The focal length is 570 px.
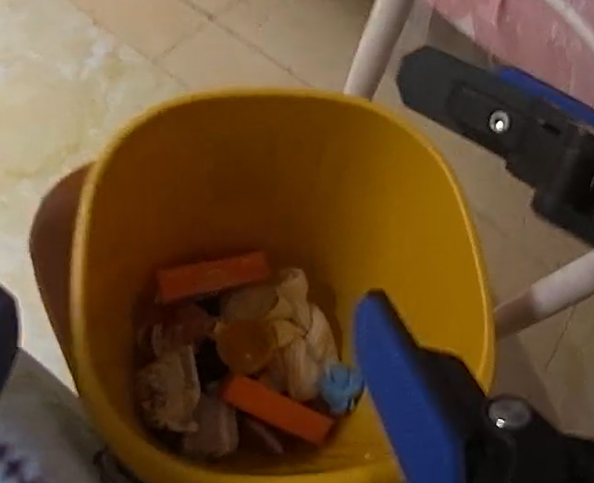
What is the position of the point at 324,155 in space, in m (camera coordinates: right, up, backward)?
(0.018, 0.055, -0.369)

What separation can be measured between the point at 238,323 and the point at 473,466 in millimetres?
370

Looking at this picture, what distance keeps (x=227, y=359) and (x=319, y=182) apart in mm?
152

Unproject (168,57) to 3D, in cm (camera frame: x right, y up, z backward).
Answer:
(-26.4, 38.5, -113.2)

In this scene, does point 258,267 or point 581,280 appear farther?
point 258,267

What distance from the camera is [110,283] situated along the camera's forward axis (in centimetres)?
34.0

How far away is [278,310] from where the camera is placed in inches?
17.60

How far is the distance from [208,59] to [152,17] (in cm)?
17.8

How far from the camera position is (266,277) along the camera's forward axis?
0.471 m

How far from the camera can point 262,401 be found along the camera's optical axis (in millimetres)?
428

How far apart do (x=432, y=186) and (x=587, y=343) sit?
3.014 ft

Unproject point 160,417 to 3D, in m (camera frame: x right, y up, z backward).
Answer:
(-0.090, -0.125, -0.379)

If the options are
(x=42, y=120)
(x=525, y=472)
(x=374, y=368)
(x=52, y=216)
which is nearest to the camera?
(x=525, y=472)

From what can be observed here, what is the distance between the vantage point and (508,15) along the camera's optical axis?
0.959 metres

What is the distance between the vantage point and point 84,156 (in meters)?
0.997

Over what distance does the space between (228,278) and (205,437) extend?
0.130m

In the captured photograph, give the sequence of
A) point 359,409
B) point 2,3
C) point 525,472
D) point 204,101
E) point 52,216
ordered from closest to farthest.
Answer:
point 525,472, point 204,101, point 359,409, point 52,216, point 2,3

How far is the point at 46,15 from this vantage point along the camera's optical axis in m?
1.118

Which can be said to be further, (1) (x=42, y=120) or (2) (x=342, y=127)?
(1) (x=42, y=120)

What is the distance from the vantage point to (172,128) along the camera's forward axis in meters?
0.319

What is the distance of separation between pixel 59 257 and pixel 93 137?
1.963 ft

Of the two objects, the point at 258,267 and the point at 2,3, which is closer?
the point at 258,267

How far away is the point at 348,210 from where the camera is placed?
1.323 feet
